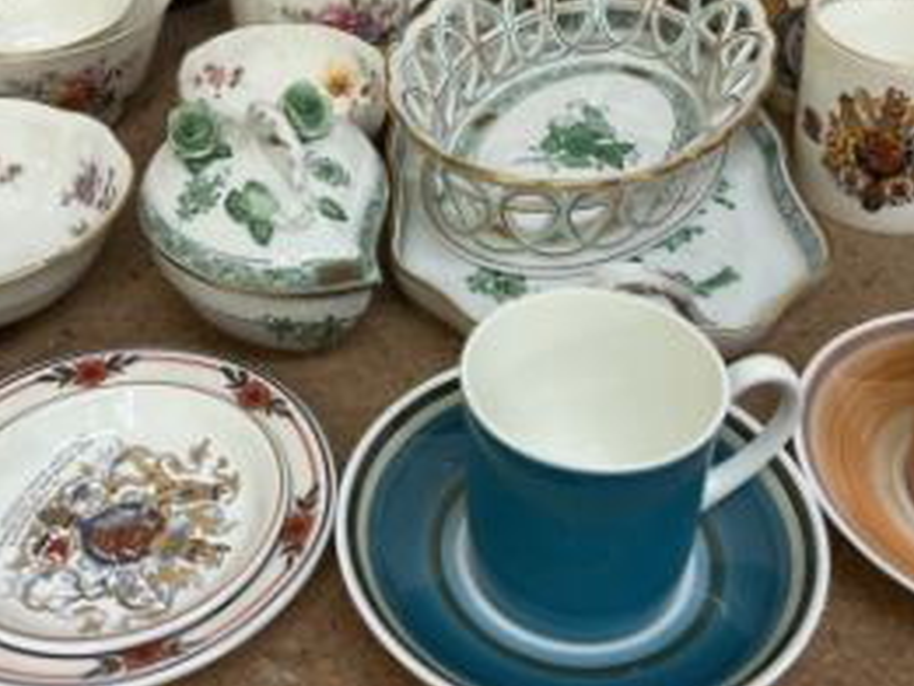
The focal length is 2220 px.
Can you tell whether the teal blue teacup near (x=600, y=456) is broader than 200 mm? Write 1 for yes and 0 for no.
0
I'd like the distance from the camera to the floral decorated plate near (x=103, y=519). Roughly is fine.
705 mm.
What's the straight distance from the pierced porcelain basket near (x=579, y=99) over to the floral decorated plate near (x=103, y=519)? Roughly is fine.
253 mm.
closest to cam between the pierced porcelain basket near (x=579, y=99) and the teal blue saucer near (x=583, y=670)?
The teal blue saucer.
